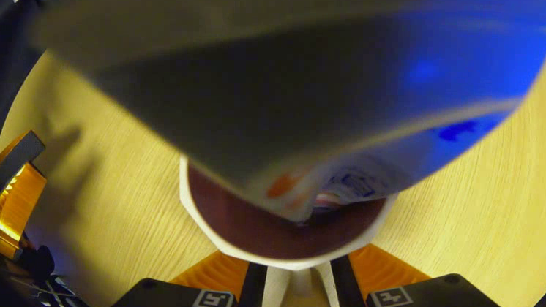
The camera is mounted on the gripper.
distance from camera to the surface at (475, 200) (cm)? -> 14.0
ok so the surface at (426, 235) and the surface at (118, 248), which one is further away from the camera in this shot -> surface at (118, 248)
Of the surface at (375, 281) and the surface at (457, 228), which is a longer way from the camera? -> surface at (457, 228)
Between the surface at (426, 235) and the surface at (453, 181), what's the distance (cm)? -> 5.3
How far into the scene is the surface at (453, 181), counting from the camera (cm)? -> 14.8
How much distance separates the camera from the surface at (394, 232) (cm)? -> 15.0
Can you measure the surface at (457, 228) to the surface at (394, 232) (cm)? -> 6.0
